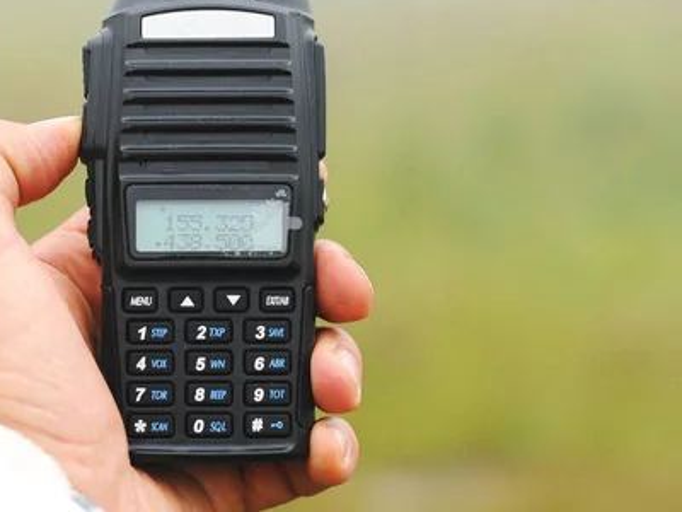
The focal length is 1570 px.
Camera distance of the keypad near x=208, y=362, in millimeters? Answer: 374 mm
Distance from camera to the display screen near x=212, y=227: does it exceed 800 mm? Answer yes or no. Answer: no
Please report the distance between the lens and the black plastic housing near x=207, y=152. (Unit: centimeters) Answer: 37.4 cm
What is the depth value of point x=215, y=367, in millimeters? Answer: 374 mm
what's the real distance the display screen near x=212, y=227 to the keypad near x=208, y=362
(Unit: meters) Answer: 0.032 m
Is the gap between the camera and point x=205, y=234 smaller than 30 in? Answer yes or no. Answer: yes
